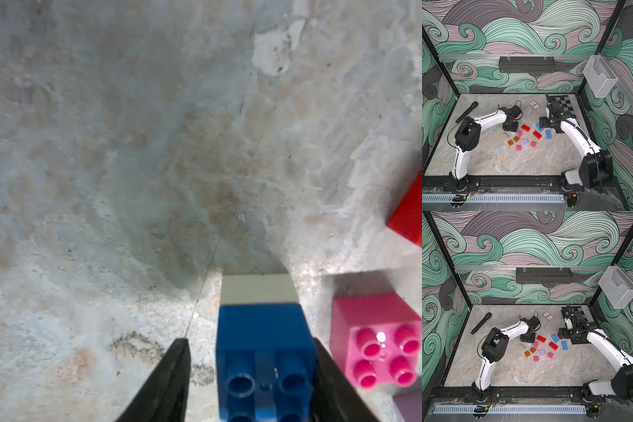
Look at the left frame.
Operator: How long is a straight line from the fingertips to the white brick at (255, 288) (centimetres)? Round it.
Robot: Approximately 2 cm.
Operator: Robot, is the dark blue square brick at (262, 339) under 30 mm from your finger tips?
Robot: Yes
